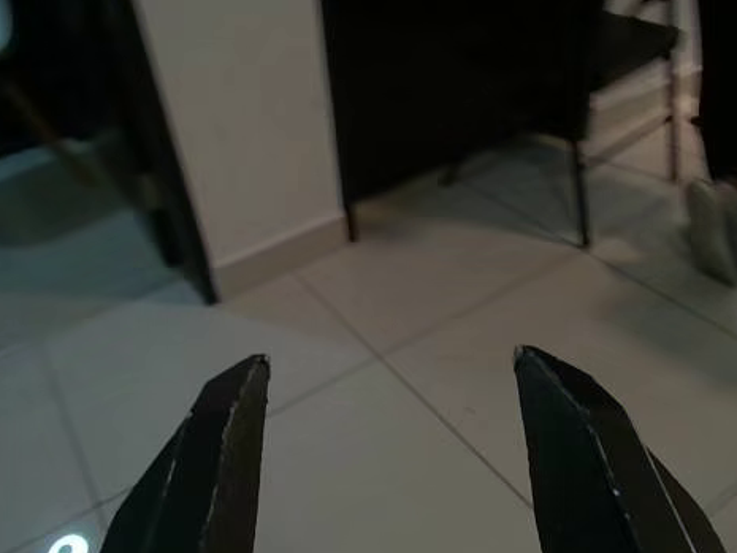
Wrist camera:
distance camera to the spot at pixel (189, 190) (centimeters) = 111.9
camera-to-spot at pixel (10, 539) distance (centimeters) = 87.6
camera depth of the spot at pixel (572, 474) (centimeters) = 8.7
